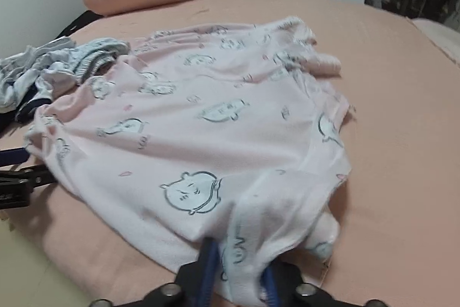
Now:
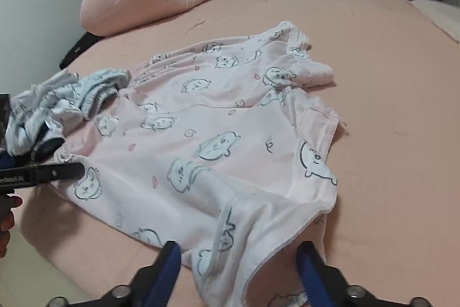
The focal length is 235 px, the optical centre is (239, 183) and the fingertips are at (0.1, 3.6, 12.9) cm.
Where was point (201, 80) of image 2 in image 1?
[206, 56]
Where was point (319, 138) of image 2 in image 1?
[330, 116]
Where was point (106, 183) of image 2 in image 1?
[95, 142]
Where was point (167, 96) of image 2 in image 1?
[168, 67]
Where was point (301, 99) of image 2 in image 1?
[311, 81]
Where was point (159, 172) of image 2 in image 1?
[158, 131]
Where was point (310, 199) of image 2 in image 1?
[328, 163]
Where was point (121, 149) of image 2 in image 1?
[115, 109]
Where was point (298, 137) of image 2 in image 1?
[316, 107]
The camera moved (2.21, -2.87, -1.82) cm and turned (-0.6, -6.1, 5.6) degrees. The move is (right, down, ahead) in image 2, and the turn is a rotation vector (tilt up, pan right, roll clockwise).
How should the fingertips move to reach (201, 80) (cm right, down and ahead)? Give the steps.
In image 1: (206, 56)
Lens distortion: too large to triangulate
Depth by eye ≈ 31.0 cm
Right of the camera ≈ -5.4 cm
Down from the camera ≈ -14.8 cm
Offset = (right, down, depth) - fingertips = (-5.4, -14.8, 31.0) - (0.1, 3.6, 12.9) = (-5.5, -18.4, 18.1) cm
Between the fingers? no
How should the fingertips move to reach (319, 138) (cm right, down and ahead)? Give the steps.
In image 1: (330, 116)
Lens distortion: too large to triangulate
Depth by eye ≈ 20.2 cm
Right of the camera ≈ 7.3 cm
Down from the camera ≈ -4.1 cm
Offset = (right, down, depth) - fingertips = (7.3, -4.1, 20.2) - (0.1, 3.6, 12.9) = (7.2, -7.7, 7.3) cm
Between the fingers? no
